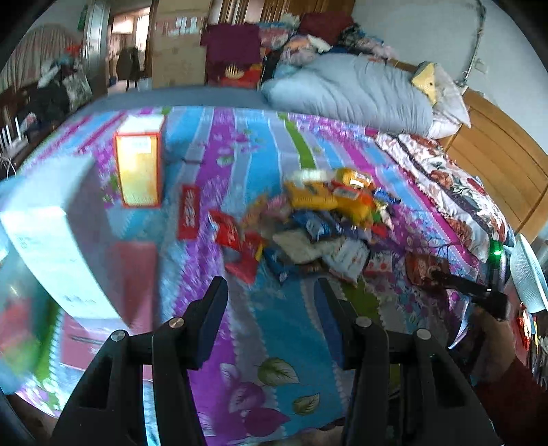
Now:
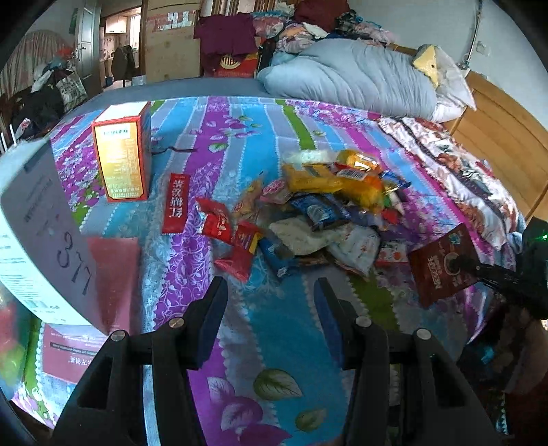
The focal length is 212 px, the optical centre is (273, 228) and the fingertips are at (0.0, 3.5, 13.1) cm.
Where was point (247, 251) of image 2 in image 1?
[254, 258]
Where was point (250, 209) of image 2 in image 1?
[256, 221]
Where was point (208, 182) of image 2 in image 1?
[218, 194]
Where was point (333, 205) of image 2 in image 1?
[329, 220]
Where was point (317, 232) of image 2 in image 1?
[314, 244]
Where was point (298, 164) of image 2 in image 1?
[298, 182]
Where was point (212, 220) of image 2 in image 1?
[223, 230]
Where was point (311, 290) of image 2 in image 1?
[309, 293]
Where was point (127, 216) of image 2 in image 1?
[143, 222]
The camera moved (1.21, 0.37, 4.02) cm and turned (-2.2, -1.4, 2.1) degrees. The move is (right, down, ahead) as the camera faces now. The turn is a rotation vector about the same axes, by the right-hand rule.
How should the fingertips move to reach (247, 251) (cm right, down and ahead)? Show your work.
In image 1: (254, 258)
Lens distortion: small
With the camera's turn undone = (254, 258) rotated by (2.2, 1.4, -2.1) degrees = (260, 250)
Parallax in x = 260 - 247 = 13 px
Pixels from centre = 260 - 273 = -13 px
Depth = (focal length * move right - pixels from centre * move ahead) / parallax = (212 * 1.21 - (-13) * 4.02) / 13 = (256.52 - (-52.26)) / 13 = 308.78 / 13 = 23.8 cm
Right of the camera = (x - centre x) * depth / focal length = (247 - 273) * 23.8 / 212 = -2.9 cm
Down from the camera = (y - centre y) * depth / focal length = (251 - 228) * 23.8 / 212 = 2.6 cm
Offset = (right, down, depth) - fingertips = (-2.9, 2.6, 23.8) - (0.0, 3.5, 13.1) = (-2.9, -0.9, 10.7) cm
Between the fingers? no
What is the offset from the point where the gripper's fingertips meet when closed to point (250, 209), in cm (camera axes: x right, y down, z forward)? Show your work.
In image 1: (256, 221)
Lens distortion: small
With the camera's turn undone = (256, 221) rotated by (2.2, 1.4, -2.1) degrees = (261, 213)
Parallax in x = 261 - 250 = 11 px
Pixels from centre = 261 - 273 = -12 px
Depth = (focal length * move right - pixels from centre * move ahead) / parallax = (212 * 1.21 - (-12) * 4.02) / 11 = (256.52 - (-48.24)) / 11 = 304.76 / 11 = 27.7 cm
Right of the camera = (x - centre x) * depth / focal length = (250 - 273) * 27.7 / 212 = -3.0 cm
Down from the camera = (y - centre y) * depth / focal length = (209 - 228) * 27.7 / 212 = -2.5 cm
Offset = (right, down, depth) - fingertips = (-3.0, -2.5, 27.7) - (0.0, 3.5, 13.1) = (-3.0, -6.0, 14.6) cm
Between the fingers? no
